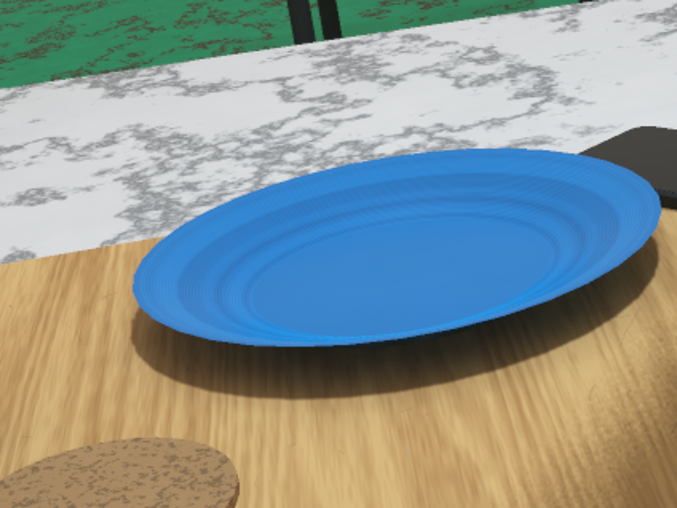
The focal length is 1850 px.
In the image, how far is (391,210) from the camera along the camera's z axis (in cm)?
85.6

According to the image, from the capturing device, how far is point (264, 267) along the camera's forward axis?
0.82 m

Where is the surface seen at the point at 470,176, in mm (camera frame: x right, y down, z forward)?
(61, -36, 861)

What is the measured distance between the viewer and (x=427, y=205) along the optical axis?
854 mm

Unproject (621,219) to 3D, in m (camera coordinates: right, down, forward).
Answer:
(0.119, -0.014, 0.770)

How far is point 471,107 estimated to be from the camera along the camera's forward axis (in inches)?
40.42

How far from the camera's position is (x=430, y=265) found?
0.79 m

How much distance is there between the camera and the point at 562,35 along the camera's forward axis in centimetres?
114.2

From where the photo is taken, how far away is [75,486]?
2.121ft

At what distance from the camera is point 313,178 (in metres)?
0.88

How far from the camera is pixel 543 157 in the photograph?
2.794 ft
